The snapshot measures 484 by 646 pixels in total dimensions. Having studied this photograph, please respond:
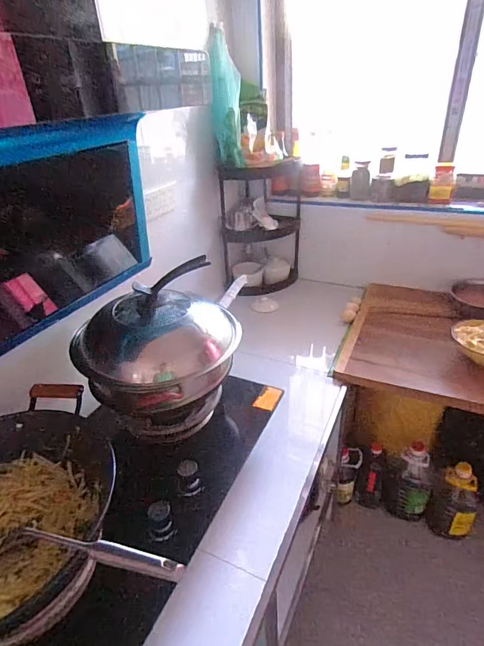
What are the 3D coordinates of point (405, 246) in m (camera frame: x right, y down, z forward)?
(0.634, -0.298, 1.509)

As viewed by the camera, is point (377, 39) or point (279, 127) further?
point (279, 127)

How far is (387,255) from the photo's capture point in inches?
60.96

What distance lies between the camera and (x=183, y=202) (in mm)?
1279

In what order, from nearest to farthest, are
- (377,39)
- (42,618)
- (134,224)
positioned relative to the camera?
1. (42,618)
2. (134,224)
3. (377,39)

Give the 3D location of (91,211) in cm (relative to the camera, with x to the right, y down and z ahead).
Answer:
(-36.9, -27.2, 95.2)

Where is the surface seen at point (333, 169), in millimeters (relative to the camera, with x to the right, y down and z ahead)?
(367, -616, 1562)

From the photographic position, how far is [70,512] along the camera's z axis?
63.9 cm

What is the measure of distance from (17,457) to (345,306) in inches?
45.55

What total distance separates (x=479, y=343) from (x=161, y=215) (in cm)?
100.5

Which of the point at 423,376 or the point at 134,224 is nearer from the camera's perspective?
the point at 134,224

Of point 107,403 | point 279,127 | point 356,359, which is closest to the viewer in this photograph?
point 107,403

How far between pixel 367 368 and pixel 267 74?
3.830 feet

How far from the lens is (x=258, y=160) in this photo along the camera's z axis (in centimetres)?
140.8

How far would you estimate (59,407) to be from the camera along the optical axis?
0.804 m

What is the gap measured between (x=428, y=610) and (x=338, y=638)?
1.194ft

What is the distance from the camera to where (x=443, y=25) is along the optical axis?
123.4cm

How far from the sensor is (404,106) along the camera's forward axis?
1398 millimetres

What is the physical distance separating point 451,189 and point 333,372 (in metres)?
0.798

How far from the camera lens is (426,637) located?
1473mm

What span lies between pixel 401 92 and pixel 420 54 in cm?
11.5

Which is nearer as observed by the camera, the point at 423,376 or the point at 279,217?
the point at 423,376

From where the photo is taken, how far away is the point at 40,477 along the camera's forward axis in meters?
0.681
